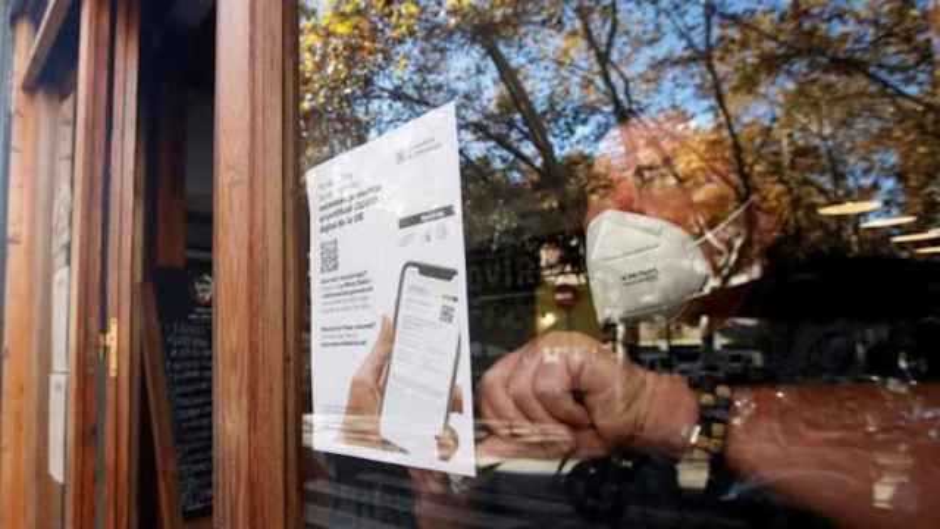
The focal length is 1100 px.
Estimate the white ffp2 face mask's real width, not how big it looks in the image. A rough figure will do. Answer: 112 mm
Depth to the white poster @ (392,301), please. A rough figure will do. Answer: 867 mm
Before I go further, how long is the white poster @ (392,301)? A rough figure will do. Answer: 264 mm
